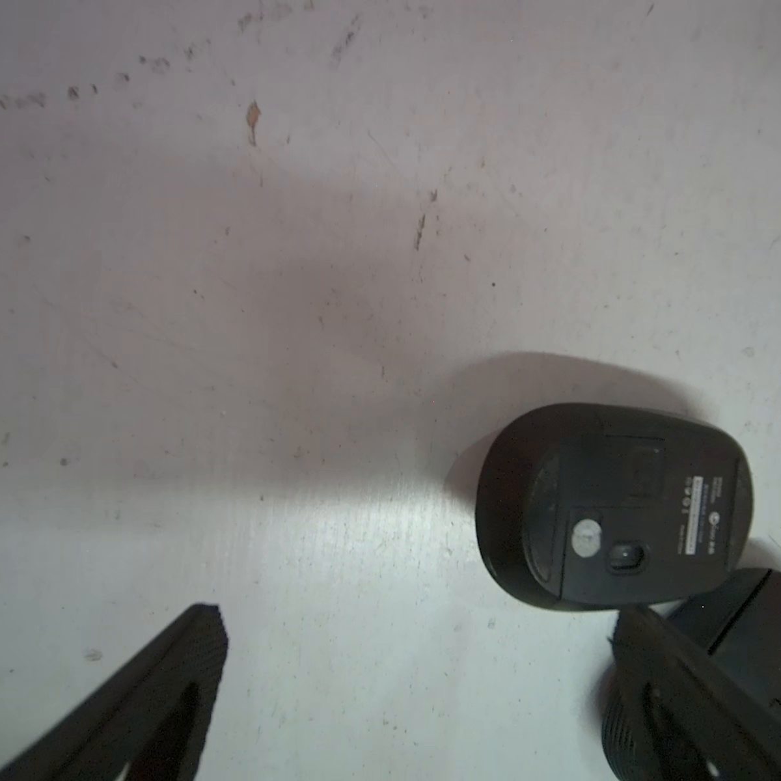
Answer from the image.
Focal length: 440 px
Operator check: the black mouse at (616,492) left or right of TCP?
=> right
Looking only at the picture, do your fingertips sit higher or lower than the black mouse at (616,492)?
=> lower
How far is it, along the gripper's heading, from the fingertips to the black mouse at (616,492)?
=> 4.0 cm
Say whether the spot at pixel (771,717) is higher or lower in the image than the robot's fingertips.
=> lower
